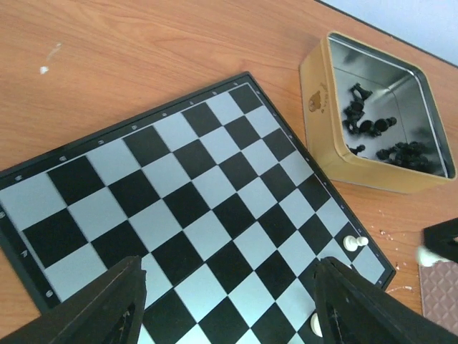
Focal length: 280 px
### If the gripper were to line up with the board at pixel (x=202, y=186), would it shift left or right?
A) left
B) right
A

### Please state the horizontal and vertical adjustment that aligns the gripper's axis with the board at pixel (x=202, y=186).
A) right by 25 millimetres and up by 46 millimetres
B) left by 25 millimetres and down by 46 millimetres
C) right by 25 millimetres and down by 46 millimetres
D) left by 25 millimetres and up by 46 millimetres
B

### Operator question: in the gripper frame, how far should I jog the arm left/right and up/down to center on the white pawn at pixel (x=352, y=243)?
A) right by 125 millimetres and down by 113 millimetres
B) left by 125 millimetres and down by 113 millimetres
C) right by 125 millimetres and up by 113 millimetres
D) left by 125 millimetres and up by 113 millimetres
A

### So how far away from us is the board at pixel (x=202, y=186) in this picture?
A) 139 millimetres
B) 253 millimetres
B

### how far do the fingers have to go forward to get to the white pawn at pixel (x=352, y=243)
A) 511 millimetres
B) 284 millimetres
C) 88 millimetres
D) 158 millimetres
D

